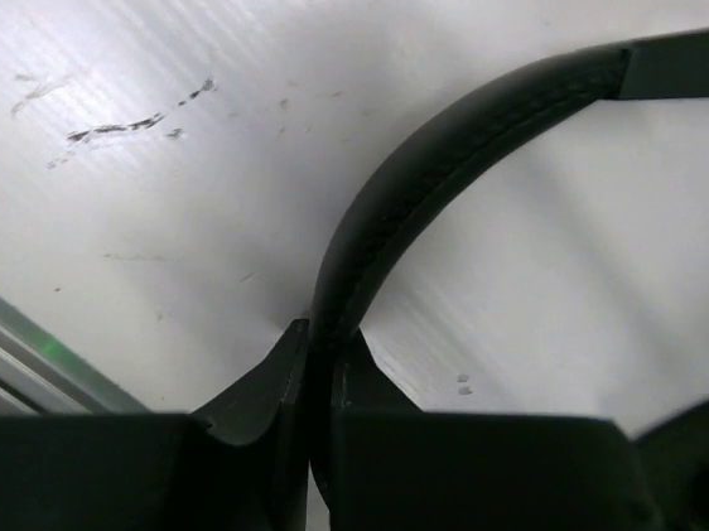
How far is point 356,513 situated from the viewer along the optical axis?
30 mm

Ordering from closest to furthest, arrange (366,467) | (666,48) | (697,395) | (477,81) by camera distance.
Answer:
1. (366,467)
2. (666,48)
3. (477,81)
4. (697,395)

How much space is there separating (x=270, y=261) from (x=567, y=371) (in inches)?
3.95

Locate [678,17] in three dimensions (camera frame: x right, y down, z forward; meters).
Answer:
(0.077, -0.059, 0.119)

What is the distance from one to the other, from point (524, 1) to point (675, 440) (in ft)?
0.48

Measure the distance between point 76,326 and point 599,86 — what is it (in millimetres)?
148

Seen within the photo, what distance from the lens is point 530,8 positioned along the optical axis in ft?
0.38

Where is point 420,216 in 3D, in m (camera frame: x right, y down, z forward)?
(0.013, -0.010, 0.102)

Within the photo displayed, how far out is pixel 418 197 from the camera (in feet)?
0.33

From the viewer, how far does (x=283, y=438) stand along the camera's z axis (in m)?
0.07

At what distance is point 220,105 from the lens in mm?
122

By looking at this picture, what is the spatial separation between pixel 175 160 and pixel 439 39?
7.1 centimetres

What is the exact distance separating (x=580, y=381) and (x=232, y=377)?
11.2 centimetres

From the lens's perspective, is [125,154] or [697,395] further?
[697,395]

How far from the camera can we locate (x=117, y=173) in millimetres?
127

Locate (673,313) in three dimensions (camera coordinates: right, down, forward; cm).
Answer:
(9.8, 1.5, 15.2)

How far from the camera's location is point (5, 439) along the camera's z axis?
3.3cm

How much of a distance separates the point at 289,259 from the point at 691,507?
15.0 cm

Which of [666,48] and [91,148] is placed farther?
[91,148]

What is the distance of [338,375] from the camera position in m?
0.10

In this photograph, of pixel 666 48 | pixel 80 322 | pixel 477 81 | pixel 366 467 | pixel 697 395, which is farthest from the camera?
pixel 697 395

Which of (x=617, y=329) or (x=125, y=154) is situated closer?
(x=125, y=154)

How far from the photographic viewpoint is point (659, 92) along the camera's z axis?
10.6cm
